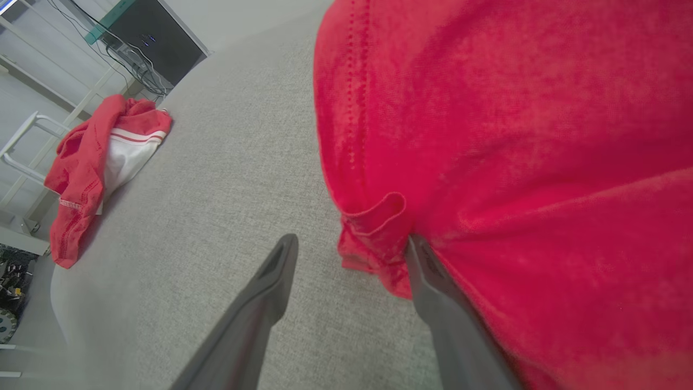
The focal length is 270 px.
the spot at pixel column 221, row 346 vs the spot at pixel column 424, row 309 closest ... spot at pixel column 221, row 346
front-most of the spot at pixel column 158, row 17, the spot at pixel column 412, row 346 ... spot at pixel column 412, row 346
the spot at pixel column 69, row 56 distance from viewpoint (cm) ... 179.8
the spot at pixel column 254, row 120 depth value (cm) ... 21.6
